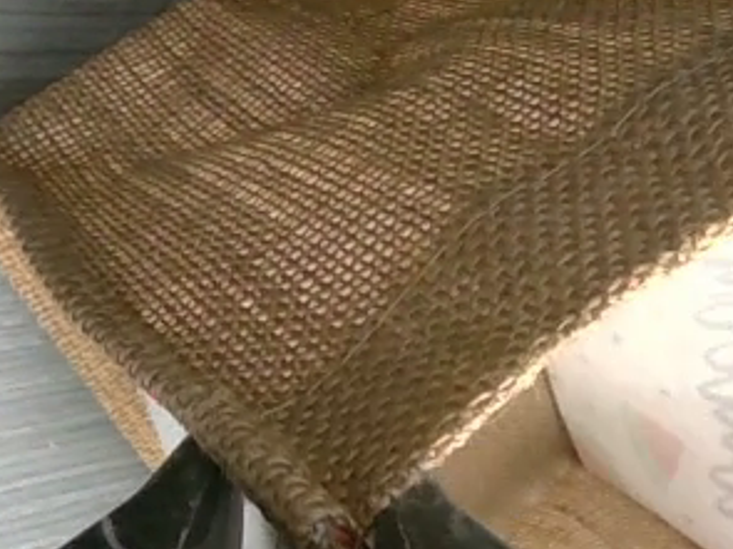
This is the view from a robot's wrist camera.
**Question:** Give me the direct distance from pixel (537, 527) to the canvas bag at pixel (510, 98). Use metres. Roughly is fine.
**Answer:** Approx. 0.17 meters.

**Question:** Give me the range from the camera to pixel (652, 152). Use metres. Roughly is fine.
**Answer:** Approx. 0.13 meters.

**Question:** Camera-wise, pixel (147, 90) or the canvas bag at pixel (510, 98), which is closer?
**Answer:** The canvas bag at pixel (510, 98).

**Question:** Checking: how far is pixel (515, 274) from pixel (595, 132)? Use metres. Roughly is fine.
**Answer:** Approx. 0.03 meters.

**Question:** Assess if pixel (314, 267) is at a larger distance from the camera than pixel (537, 527). Yes or no?
**Answer:** No.

**Question:** Where along the depth axis is pixel (595, 132), counting from the camera? Use metres. Roughly is fine.
**Answer:** Approx. 0.14 meters.

**Question:** Could you estimate how far pixel (316, 319) is from the camera? Use metres. Roughly is fine.
**Answer:** Approx. 0.13 meters.

**Question:** Depth of pixel (515, 274) from the viewer? Use metres. Roughly is fine.
**Answer:** Approx. 0.13 meters.

